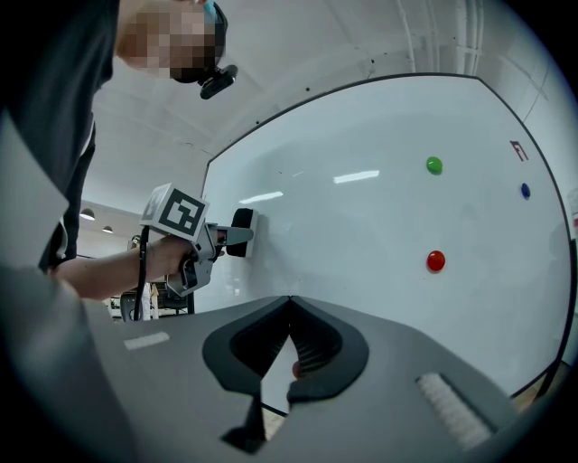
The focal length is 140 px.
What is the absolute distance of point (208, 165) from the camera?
0.576 m

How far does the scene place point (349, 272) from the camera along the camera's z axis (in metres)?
0.203

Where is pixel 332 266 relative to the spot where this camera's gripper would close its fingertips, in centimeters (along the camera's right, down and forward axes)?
(7.6, 1.0, 11.2)

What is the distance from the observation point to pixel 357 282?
19.4 cm

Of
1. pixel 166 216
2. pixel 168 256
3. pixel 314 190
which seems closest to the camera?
pixel 166 216

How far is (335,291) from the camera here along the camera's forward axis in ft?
0.679

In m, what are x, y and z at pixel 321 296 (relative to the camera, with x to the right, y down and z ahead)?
(0.051, 0.114, 0.216)

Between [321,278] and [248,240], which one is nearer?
[321,278]

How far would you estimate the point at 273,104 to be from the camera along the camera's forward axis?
1.831 m

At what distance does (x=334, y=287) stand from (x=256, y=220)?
0.218m

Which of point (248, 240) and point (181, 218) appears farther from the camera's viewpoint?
point (248, 240)

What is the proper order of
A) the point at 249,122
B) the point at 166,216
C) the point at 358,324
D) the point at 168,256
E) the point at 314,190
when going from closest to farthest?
the point at 358,324
the point at 166,216
the point at 168,256
the point at 314,190
the point at 249,122

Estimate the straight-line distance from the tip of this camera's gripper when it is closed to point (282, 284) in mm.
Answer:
160

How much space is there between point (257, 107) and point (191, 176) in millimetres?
2367

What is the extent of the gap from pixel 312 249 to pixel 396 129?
30.2 centimetres

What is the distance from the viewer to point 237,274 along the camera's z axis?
1.054ft

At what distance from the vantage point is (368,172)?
8.66 inches

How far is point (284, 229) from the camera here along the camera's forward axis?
28.1cm

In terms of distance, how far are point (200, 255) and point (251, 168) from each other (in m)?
0.303

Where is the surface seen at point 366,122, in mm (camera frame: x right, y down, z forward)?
(167, -239, 238)

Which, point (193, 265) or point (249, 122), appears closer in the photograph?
point (193, 265)

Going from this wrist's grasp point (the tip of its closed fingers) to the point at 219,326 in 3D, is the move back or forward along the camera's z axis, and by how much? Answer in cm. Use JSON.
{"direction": "back", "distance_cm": 4.9}

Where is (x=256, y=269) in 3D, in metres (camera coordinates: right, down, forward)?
(-0.080, 0.090, 0.295)

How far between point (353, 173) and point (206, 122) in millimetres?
2996

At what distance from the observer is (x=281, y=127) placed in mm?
368

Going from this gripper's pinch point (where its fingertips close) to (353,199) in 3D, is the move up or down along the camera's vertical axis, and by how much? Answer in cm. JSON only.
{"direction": "up", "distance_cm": 10.4}

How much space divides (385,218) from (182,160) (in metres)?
3.939
